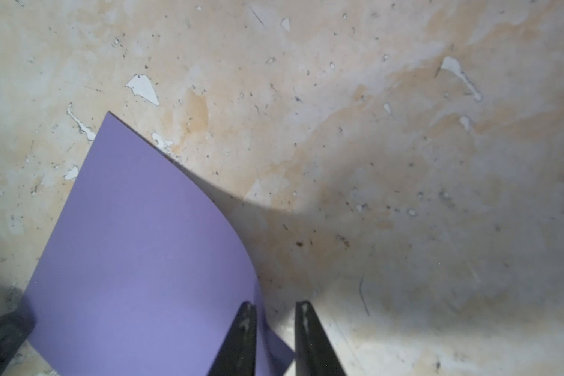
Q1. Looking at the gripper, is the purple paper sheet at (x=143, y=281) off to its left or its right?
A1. Left

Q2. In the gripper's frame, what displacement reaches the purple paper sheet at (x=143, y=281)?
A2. 0.069 m to the left, 0.024 m down, 0.035 m forward

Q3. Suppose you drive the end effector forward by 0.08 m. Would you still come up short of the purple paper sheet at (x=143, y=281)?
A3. No

